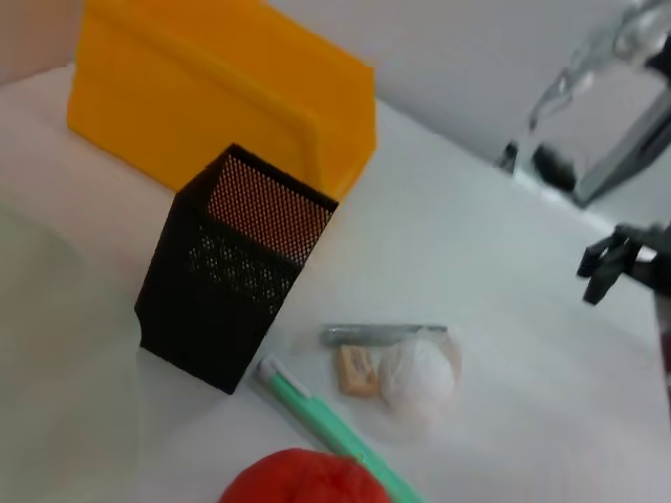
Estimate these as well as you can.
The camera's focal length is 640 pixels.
the pen holder z distance from camera: 31.7 cm.
